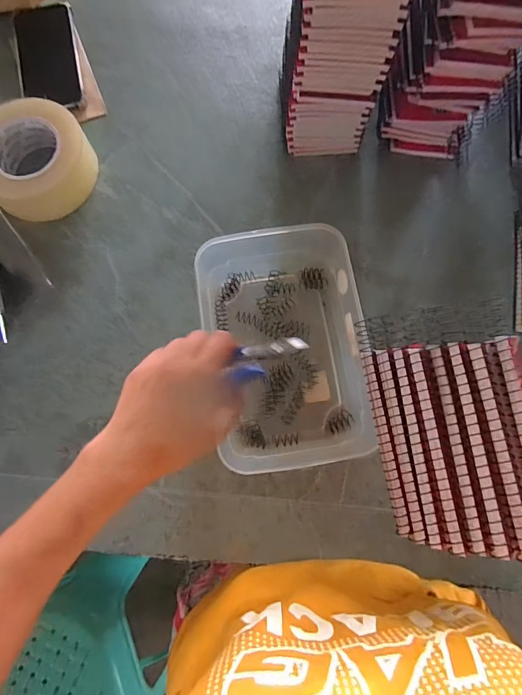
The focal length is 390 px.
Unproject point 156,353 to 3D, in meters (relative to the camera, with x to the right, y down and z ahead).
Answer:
(-0.081, 0.004, 0.303)

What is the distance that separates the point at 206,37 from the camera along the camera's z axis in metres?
0.546

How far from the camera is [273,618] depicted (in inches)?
10.46

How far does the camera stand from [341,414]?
0.429m

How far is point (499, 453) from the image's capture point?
0.243m

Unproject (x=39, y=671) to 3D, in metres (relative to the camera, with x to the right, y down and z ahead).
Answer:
(-0.345, 0.504, 0.619)

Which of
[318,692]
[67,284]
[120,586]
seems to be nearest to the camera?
[318,692]

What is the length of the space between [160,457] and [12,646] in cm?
13.6

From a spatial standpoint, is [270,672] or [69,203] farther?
[69,203]

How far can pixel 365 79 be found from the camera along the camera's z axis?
38.5 centimetres

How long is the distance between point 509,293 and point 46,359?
0.539 metres

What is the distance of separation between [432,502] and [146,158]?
0.491m

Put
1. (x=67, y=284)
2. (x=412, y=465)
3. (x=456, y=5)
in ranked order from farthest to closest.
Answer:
(x=67, y=284)
(x=456, y=5)
(x=412, y=465)

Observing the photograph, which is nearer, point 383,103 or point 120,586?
point 383,103

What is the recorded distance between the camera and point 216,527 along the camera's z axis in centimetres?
41.5

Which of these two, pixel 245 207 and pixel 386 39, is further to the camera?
pixel 245 207

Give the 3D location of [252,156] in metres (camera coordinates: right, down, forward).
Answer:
(-0.011, -0.249, 0.499)

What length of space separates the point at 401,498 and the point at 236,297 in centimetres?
26.8

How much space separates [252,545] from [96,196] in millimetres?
447

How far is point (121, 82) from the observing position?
1.708 feet

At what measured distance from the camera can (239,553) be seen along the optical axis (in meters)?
0.412

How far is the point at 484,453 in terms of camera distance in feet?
0.807

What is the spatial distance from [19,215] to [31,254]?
0.055 metres
